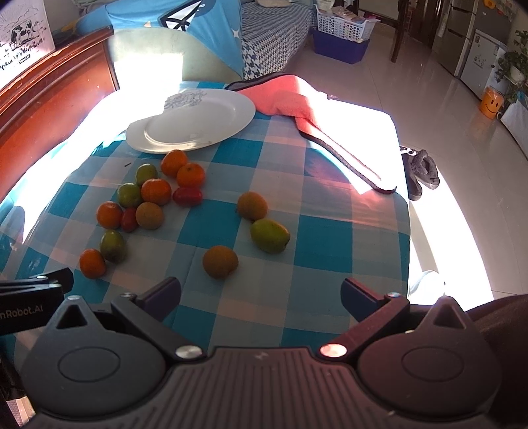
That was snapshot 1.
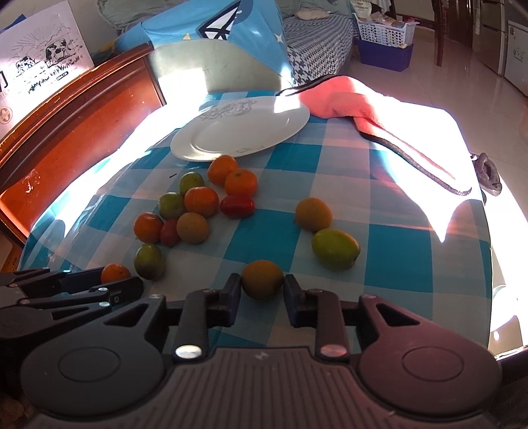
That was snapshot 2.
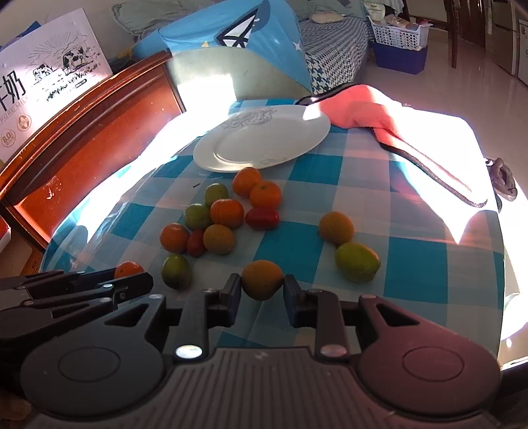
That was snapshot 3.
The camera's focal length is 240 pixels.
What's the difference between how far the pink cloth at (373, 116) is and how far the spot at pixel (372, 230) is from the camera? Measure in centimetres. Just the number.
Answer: 6.8
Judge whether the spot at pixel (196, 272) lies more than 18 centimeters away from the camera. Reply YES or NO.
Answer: YES
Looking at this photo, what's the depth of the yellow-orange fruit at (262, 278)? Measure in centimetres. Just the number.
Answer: 13.7
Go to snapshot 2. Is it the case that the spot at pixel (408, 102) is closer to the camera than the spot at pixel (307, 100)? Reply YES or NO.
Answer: NO
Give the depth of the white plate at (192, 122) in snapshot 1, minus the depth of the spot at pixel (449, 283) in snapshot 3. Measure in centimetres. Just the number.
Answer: 20.1
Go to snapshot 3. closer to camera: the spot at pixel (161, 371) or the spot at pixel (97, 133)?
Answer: spot at pixel (161, 371)
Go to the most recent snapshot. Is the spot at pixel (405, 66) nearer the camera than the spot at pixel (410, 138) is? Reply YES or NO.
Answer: NO
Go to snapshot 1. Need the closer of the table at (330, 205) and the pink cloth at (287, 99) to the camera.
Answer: table
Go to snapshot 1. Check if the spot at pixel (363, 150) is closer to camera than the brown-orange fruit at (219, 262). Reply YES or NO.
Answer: NO
